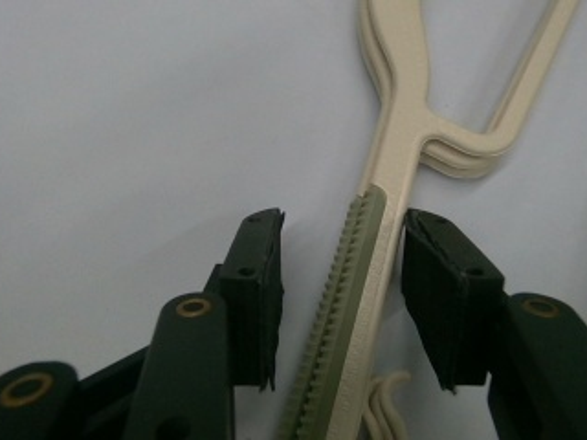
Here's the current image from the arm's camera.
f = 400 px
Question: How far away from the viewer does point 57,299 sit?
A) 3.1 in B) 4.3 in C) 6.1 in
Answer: B

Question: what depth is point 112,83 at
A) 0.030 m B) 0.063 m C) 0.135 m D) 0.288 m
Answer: C

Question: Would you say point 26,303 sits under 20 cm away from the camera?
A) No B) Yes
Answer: B

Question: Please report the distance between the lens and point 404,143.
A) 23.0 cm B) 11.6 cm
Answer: B

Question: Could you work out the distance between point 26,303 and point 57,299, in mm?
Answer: 8 mm

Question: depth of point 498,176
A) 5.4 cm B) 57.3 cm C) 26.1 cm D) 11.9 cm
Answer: D

